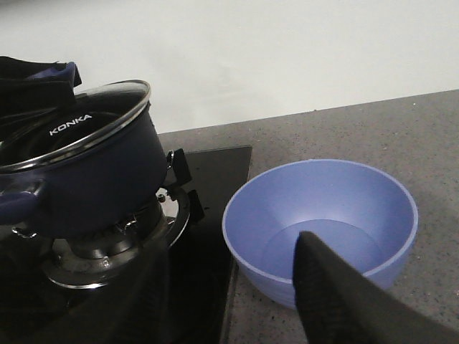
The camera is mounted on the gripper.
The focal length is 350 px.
Which side of the image would the light blue bowl seen at (362, 213) move toward on its way to the pot seen at (82, 168), the left or the right?

left

Relative to the handle seen at (19, 201), is the gripper on the right? Yes or no?

Yes

